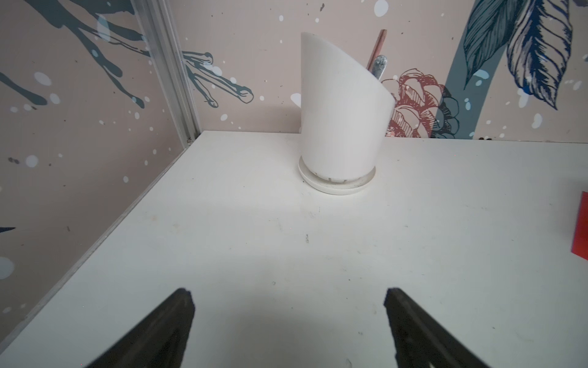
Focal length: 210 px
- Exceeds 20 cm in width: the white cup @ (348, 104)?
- no
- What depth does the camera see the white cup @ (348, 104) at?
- 0.206 m
